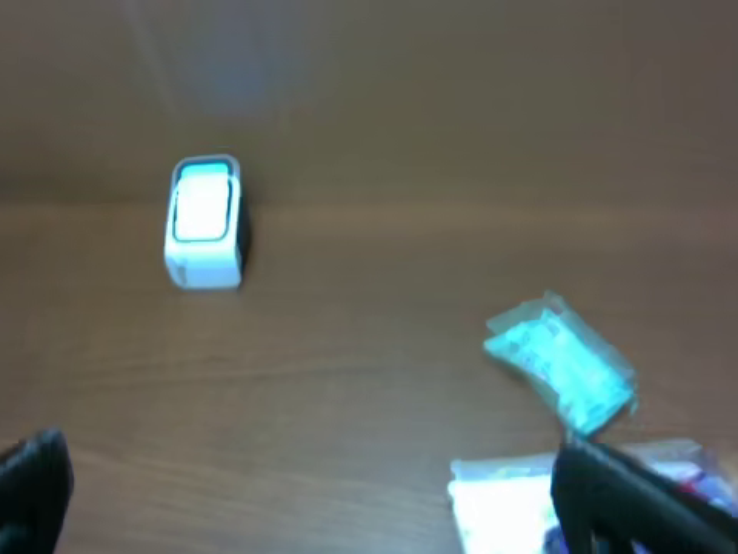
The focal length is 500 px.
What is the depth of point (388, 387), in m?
0.508
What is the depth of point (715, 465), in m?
0.413
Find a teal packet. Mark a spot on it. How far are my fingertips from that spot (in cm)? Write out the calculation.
Where the fingertips would meet: at (308, 458), depth ≈ 9.5 cm
Teal packet: at (545, 340), depth ≈ 48.7 cm
Forward = object depth - fingertip depth = 48.7 - 9.5 = 39.2 cm
Right of the fingertips ≈ 23.1 cm
Down from the fingertips ≈ 3.0 cm
Total distance = √(forward² + right² + down²) = √(39.2² + 23.1² + 3.0²) = 45.6 cm
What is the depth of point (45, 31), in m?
0.584
